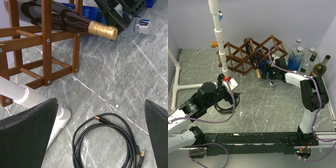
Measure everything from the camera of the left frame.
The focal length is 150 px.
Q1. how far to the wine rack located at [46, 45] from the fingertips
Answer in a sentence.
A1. The wine rack located at [46, 45] lies roughly 25.7 centimetres from the fingertips.

